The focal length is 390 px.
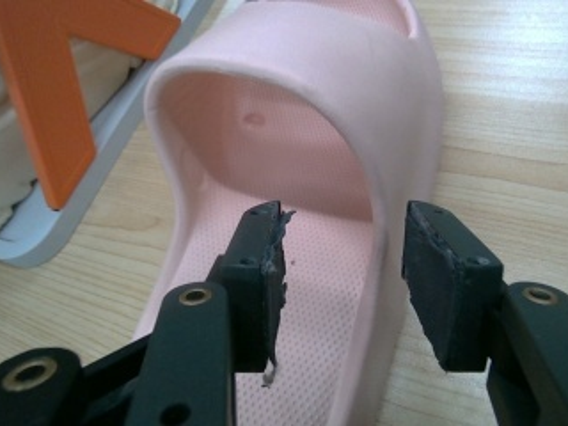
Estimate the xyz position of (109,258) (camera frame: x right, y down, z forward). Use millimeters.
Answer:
(-87, 23, 200)

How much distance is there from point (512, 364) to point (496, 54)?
0.597 feet

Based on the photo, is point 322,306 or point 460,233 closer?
point 460,233

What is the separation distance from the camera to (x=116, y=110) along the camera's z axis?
0.235 m

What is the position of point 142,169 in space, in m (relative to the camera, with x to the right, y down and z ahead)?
(-0.078, -0.024, 0.222)

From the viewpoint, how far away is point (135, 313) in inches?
7.12

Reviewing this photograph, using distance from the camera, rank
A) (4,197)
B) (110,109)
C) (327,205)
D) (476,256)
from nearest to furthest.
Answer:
(476,256), (327,205), (4,197), (110,109)

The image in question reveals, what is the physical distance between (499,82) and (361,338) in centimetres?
14.5

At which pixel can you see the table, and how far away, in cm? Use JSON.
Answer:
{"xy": [538, 176], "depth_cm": 15.5}

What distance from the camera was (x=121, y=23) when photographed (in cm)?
21.6

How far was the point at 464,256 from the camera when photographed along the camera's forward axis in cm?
7.1

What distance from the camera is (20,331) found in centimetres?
19.4

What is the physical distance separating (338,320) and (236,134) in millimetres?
94

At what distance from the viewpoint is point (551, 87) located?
0.173 metres

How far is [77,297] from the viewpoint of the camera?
19.4cm

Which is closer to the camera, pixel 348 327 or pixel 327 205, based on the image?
pixel 348 327

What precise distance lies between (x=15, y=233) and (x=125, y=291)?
73 millimetres

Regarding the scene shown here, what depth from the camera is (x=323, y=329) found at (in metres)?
0.149
